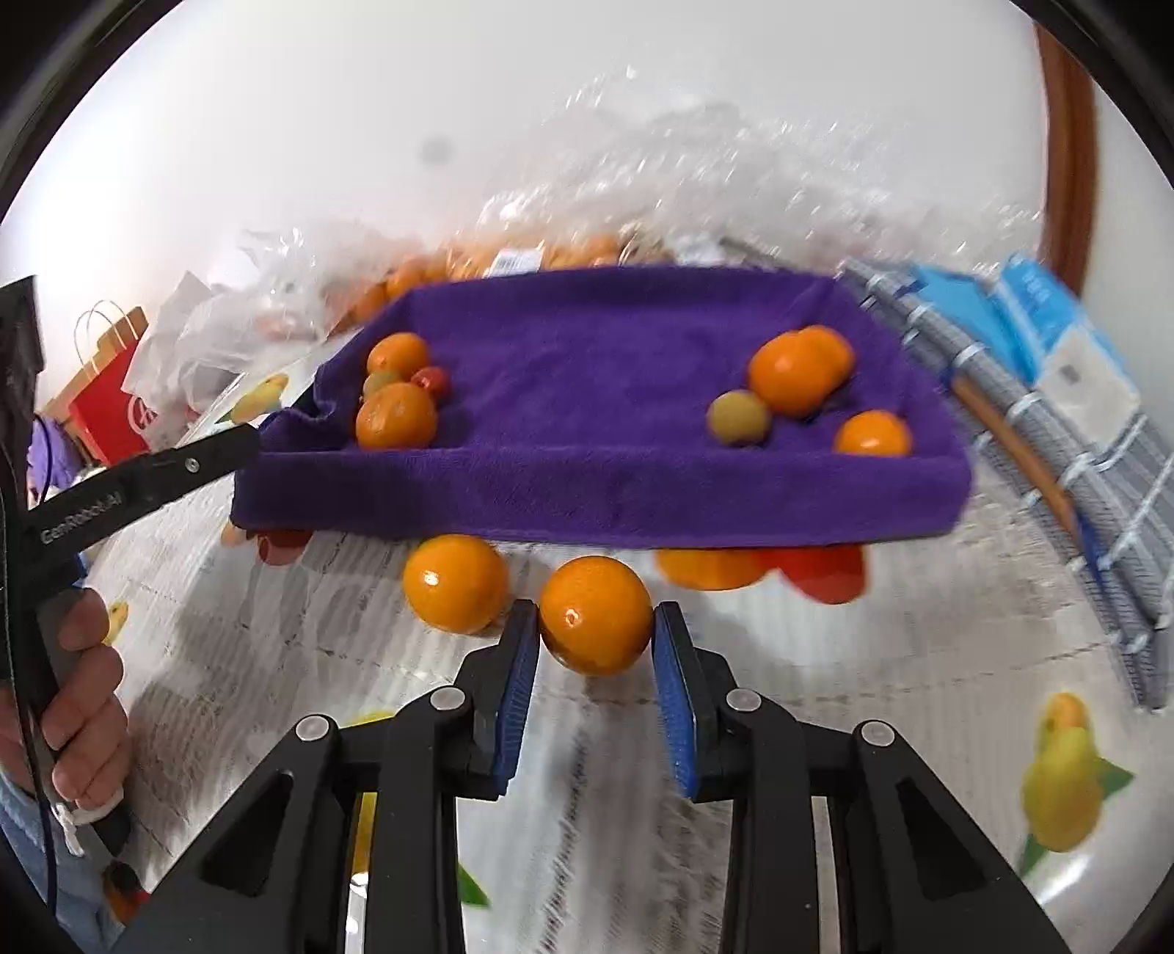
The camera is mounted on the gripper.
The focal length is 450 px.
Pulled directly away from the camera, would the orange at pixel (596, 615) lead the way ahead of the green fruit at pixel (738, 417)? No
If the camera may only move in a straight line, which of the orange at pixel (596, 615) or the green fruit at pixel (738, 417) is the longer trip to bump? The green fruit
